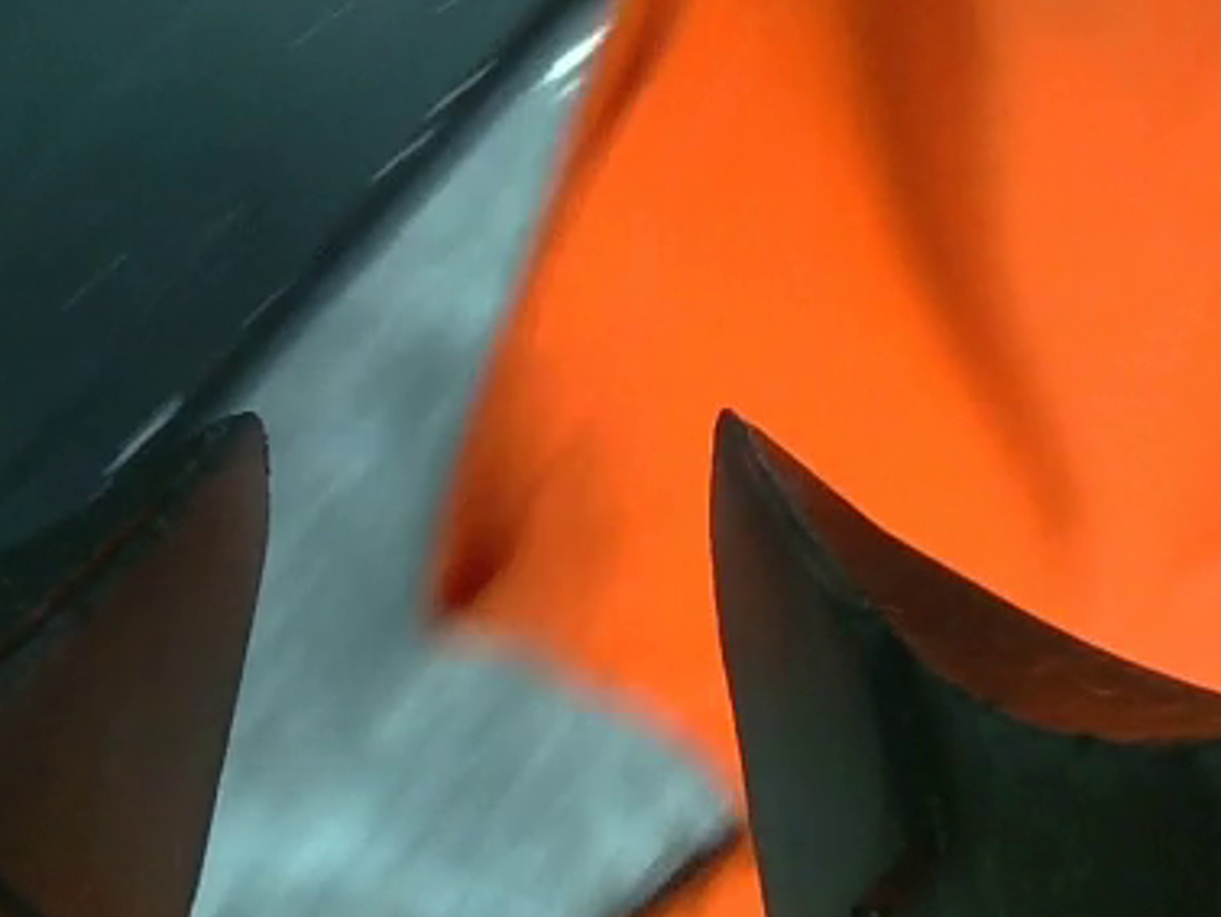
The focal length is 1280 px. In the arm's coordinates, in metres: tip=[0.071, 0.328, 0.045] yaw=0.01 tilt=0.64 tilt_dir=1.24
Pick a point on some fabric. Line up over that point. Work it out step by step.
Fabric: at (1067, 176)
Going straight down, the gripper lands at: (433, 355)
Gap right in the image: about 0.098 m
Gap up in the image: about 0.021 m
Image right, in the arm's axes = (cos(yaw), sin(yaw)) = (cos(0.01), sin(0.01)) = (1.000, 0.010)
Image up, in the arm's axes = (-sin(yaw), cos(yaw)) = (-0.010, 1.000)
Move = gap right * image right + gap up * image up = 0.098 * (1.000, 0.010) + 0.021 * (-0.010, 1.000) = (0.098, 0.022) m
New position = tip + move = (0.071, 0.328) + (0.098, 0.022) = (0.169, 0.350) m
Distance to move = sqrt(0.098^2 + 0.022^2) = 0.100 m
Lined up before the move (within 0.02 m)? 0.100 >= 0.02, so no
